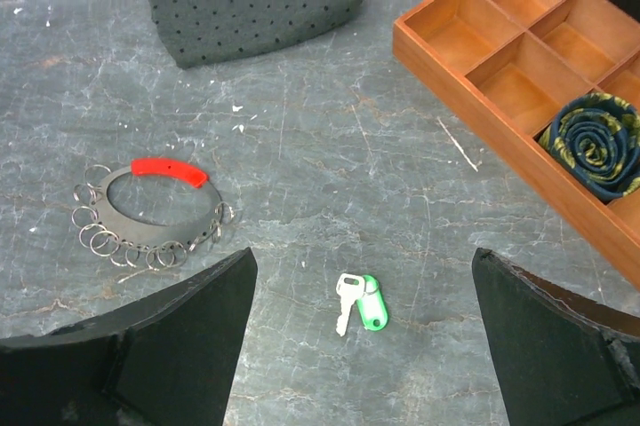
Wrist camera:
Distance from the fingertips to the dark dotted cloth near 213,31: 37.4 centimeters.
